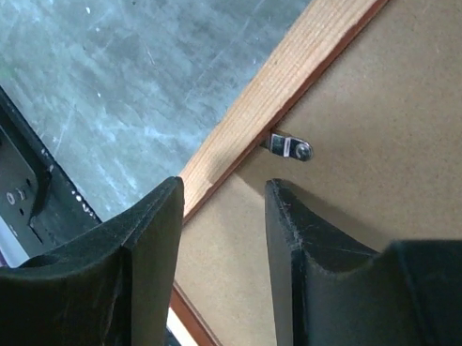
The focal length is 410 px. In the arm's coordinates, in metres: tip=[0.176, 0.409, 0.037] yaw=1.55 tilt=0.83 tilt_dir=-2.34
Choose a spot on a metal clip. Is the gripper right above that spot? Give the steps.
Metal clip: at (286, 146)
Where the gripper would land: (248, 174)
Error right in the picture ≈ 0.018 m
Error up in the picture ≈ 0.015 m
Picture right, in the arm's axes = (cos(yaw), sin(yaw)) = (cos(1.55), sin(1.55)) = (0.021, 1.000)
Picture up, in the arm's axes = (-sin(yaw), cos(yaw)) = (-1.000, 0.021)
Move = error right × picture right + error up × picture up = 0.018 × (0.021, 1.000) + 0.015 × (-1.000, 0.021) = (-0.015, 0.018) m
New position = tip + move = (0.176, 0.409) + (-0.015, 0.018) = (0.161, 0.427) m
Distance to move = √((-0.015)² + 0.018²) = 0.023 m
Lined up (within 0.02 m)? 0.023 ≥ 0.02, so no
